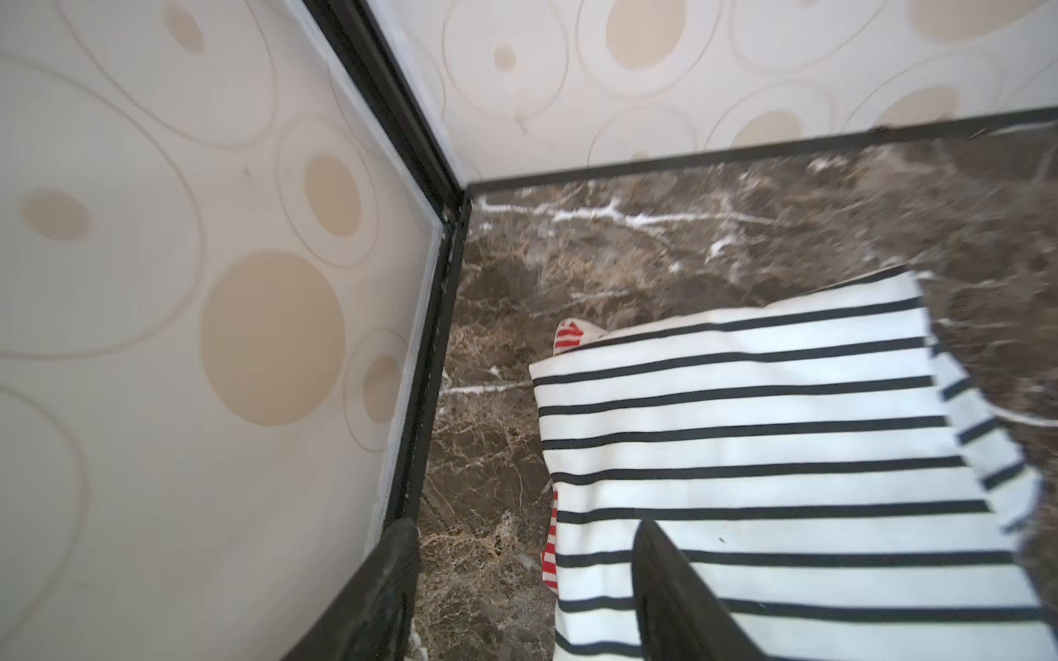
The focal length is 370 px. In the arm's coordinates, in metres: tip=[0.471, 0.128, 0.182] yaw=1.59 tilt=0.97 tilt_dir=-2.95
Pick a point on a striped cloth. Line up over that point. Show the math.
Striped cloth: at (788, 428)
Spot straight below the gripper: (572, 542)
Gap right in the picture ≈ 0.113 m
Gap up in the picture ≈ 0.048 m
Picture right, in the arm's axes = (cos(yaw), sin(yaw)) = (cos(1.59), sin(1.59)) = (-0.019, 1.000)
Picture up, in the arm's axes = (-sin(yaw), cos(yaw)) = (-1.000, -0.019)
Move = gap right · picture right + gap up · picture up = 0.113 · (-0.019, 1.000) + 0.048 · (-1.000, -0.019) = (-0.050, 0.112) m
Goal = tip + move = (0.471, 0.128) + (-0.050, 0.112) = (0.421, 0.240) m
Distance to move = √((-0.050)² + 0.112²) = 0.123 m
Lined up already (within 0.02 m)? 0.123 ≥ 0.02, so no
